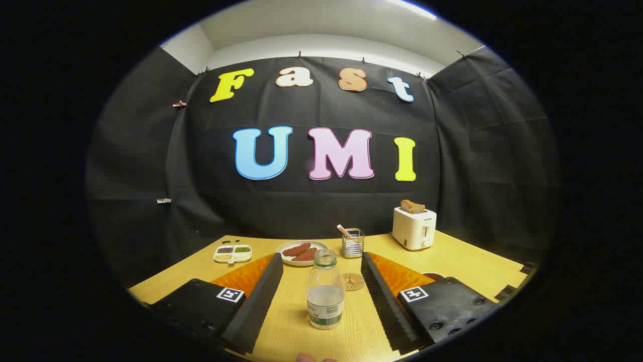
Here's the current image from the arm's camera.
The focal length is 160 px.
1. Estimate the camera's range to the light wooden table at (452, 261). [millimetres] Digits only.
379
2. Which has the lower depth value, the spot at pixel (407, 136) or the spot at pixel (209, 125)?
spot at pixel (209, 125)
3. Tell me how far into the scene the spot at pixel (287, 97) sits, measured from the camera. [millimetres] Digits only.
779
4. Which has the lower depth value, the spot at pixel (435, 195) or the spot at pixel (248, 183)?
spot at pixel (248, 183)
5. Given 420 mm, is the spot at pixel (270, 99) nearer the camera than that? Yes or no?
No.
6. At what distance from the camera does the spot at pixel (441, 259) appear? [millimetres] Digits only.
413
7. Length of the straight line joining the spot at pixel (435, 195) and the light wooden table at (452, 261)? [millimetres] Digits only.
667
